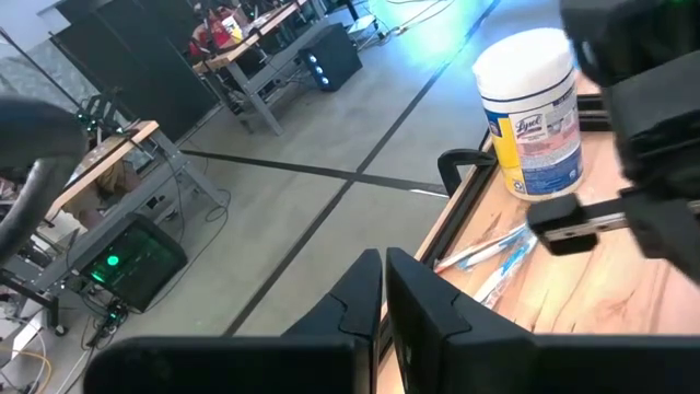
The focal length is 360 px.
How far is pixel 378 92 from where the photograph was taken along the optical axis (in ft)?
10.57

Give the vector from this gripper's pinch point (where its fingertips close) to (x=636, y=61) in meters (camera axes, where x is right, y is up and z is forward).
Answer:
(0.168, 0.106, 0.110)

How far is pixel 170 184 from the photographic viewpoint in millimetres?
3274

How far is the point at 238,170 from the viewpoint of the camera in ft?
11.46

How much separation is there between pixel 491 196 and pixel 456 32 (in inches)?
131.58

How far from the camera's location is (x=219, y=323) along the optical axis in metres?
2.05

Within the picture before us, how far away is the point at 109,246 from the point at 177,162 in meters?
0.80

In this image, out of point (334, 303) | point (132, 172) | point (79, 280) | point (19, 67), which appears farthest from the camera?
point (19, 67)

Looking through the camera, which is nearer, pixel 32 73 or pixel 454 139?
pixel 454 139

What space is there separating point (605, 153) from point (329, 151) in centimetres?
245.3

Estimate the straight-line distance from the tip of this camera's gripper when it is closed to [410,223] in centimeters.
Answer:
179.9

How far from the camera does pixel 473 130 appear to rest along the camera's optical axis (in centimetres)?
218.7

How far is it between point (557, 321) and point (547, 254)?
92mm

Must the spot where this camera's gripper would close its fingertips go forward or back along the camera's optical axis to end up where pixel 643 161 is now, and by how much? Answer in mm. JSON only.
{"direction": "forward", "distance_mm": 96}

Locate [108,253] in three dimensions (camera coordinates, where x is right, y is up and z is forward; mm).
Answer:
(-1647, -358, 2374)

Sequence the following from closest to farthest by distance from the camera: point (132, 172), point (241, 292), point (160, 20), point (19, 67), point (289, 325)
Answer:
point (289, 325) < point (241, 292) < point (132, 172) < point (19, 67) < point (160, 20)

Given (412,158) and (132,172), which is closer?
(412,158)

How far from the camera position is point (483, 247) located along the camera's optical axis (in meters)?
0.49

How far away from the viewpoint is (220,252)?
8.527 ft

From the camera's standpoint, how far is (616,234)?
1.402ft

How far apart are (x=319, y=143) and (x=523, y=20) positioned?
1.98 m

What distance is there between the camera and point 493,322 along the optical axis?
6.2 cm

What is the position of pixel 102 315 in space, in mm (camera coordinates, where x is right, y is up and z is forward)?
(-1831, -844, 2566)

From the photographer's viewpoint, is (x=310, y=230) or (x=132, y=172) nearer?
(x=310, y=230)

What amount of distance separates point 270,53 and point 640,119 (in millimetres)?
3910

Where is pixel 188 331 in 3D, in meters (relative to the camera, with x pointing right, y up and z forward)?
(-0.991, -0.792, 2.134)

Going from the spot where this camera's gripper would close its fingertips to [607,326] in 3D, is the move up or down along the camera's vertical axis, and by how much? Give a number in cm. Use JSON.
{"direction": "down", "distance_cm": 11.3}
